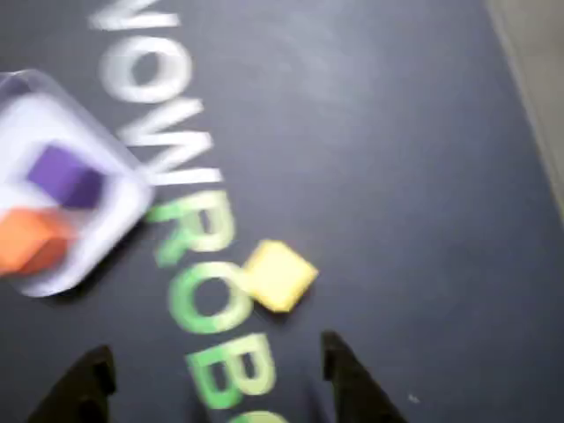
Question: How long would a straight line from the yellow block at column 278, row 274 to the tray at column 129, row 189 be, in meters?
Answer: I'd say 0.102 m.

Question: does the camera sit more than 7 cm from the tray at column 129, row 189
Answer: yes

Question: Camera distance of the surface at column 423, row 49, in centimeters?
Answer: Close to 17.8 cm.

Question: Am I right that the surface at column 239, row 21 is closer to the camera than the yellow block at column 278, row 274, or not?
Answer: no

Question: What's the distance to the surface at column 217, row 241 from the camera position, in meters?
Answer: The camera is 0.174 m from the surface at column 217, row 241.

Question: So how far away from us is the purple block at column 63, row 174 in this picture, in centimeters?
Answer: Around 16.1 cm.

